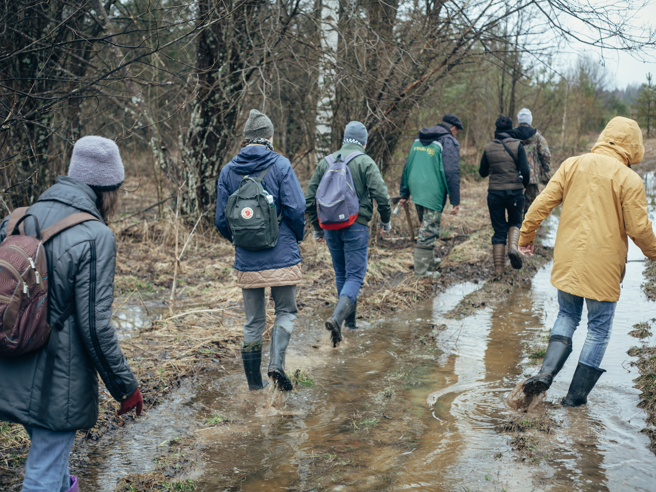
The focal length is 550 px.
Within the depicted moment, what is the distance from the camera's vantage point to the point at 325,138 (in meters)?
9.38

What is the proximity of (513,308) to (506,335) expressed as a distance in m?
1.02

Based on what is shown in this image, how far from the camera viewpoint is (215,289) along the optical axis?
729 centimetres

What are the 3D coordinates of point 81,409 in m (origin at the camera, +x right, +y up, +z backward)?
(-1.02, -0.67, -2.26)

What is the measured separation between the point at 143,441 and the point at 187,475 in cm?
57

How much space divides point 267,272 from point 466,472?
1.87 meters

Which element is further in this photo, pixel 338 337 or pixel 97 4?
pixel 97 4

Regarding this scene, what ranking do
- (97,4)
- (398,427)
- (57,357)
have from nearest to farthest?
1. (57,357)
2. (398,427)
3. (97,4)

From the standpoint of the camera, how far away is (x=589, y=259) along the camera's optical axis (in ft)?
12.4

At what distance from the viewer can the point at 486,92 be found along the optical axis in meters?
19.8

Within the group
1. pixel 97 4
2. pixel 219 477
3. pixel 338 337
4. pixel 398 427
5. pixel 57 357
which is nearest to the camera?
pixel 57 357

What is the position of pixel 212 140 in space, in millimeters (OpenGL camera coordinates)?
(-2078, 1907, -9935)

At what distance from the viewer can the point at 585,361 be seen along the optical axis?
3.91 m

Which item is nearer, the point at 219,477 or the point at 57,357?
the point at 57,357

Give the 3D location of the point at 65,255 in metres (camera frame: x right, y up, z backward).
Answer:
(-1.05, -0.04, -2.20)

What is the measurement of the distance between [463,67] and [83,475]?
10.4 m

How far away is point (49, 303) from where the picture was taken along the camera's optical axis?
7.23ft

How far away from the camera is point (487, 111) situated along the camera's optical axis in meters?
20.7

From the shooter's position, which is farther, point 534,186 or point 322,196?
point 534,186

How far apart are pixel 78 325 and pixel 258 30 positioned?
7325 millimetres

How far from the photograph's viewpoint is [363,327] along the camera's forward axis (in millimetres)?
6088

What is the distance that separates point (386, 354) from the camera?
5234mm

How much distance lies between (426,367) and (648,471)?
78.5 inches
